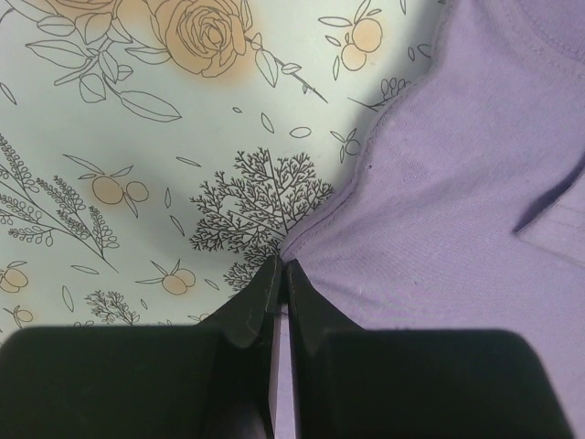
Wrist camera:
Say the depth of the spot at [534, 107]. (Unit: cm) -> 12.5 cm
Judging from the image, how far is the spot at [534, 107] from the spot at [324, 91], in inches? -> 2.9 in
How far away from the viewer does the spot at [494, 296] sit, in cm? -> 16.4 cm
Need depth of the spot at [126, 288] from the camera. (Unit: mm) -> 153 mm
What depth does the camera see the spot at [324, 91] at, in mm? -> 122 mm
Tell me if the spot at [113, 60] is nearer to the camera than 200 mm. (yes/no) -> Yes
